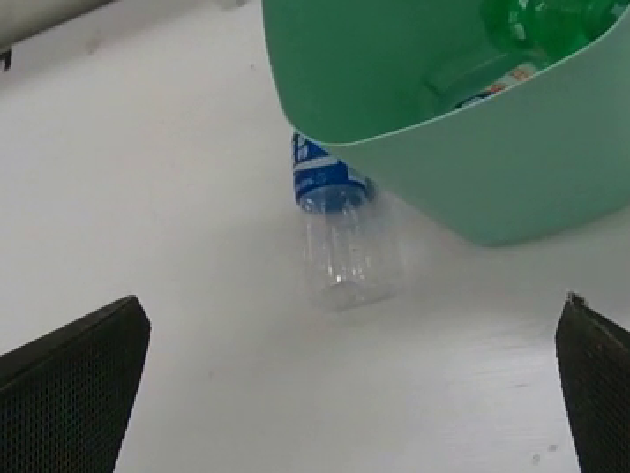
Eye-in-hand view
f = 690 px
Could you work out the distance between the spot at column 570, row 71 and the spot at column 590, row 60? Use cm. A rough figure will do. Around 1 centimetre.
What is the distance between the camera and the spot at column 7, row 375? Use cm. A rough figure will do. It's roughly 10 centimetres from the lens.
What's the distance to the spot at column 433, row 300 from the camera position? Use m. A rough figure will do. 0.59 metres or so.
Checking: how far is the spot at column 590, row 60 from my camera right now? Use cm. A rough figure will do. It's about 32 centimetres away.
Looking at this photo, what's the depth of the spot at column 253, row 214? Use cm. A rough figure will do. I'd say 71 centimetres.
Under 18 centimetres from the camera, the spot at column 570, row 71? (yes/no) no
